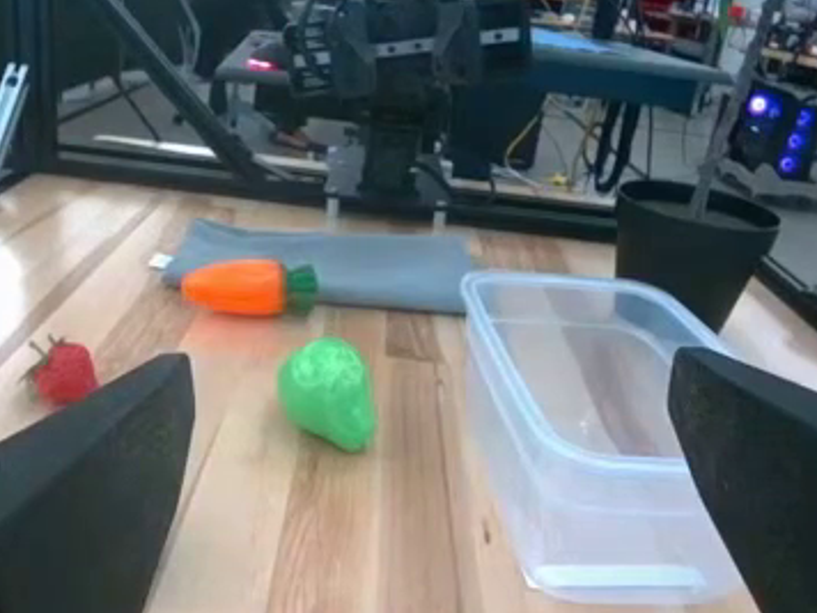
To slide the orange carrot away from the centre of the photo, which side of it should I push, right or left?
right
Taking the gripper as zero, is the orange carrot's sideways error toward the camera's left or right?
left
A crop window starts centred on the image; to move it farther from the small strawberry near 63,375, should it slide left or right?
right
